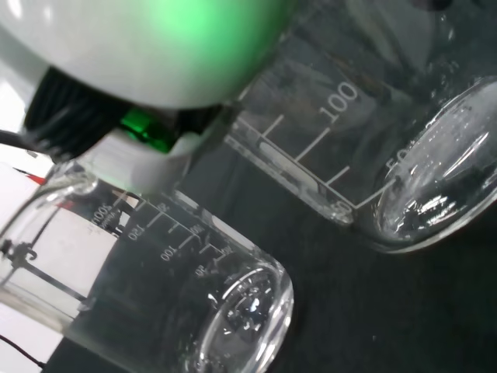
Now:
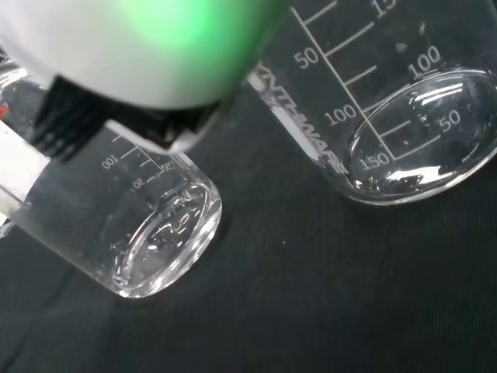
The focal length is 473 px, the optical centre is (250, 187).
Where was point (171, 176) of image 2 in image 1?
[232, 258]
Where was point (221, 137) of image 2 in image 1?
[279, 203]
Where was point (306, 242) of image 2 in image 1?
[405, 330]
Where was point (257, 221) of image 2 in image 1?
[338, 304]
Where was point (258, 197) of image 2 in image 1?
[333, 272]
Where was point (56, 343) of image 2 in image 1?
out of view
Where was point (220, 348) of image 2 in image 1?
out of view
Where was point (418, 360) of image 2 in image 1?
out of view
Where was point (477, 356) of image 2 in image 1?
out of view
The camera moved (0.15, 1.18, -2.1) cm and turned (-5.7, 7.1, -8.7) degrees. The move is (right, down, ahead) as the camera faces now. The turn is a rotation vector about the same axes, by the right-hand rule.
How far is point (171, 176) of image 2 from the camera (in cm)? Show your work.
Same point in image 1: (232, 258)
Lens distortion: small
With the camera's turn undone = (232, 258) rotated by (5.7, -7.1, 8.7) degrees = (166, 203)
Disparity in y = 203 − 176 = 27 px
Pixels from centre = 203 − 187 = 16 px
Depth = (focal length × move down − pixels from centre × move ahead) ÷ disparity = (473 × 1.18 − 16 × (-2.1)) ÷ 27 = (558.14 − (-33.6)) ÷ 27 = 591.74 ÷ 27 = 21.9 cm
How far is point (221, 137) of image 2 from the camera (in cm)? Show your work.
Same point in image 1: (279, 203)
Lens distortion: small
With the camera's turn undone = (279, 203) rotated by (5.7, -7.1, 8.7) degrees = (221, 156)
Disparity in y = 156 − 137 = 19 px
Pixels from centre = 156 − 187 = -31 px
Depth = (focal length × move down − pixels from centre × move ahead) ÷ disparity = (473 × 1.18 − (-31) × (-2.1)) ÷ 19 = (558.14 − 65.1) ÷ 19 = 493.04 ÷ 19 = 25.9 cm
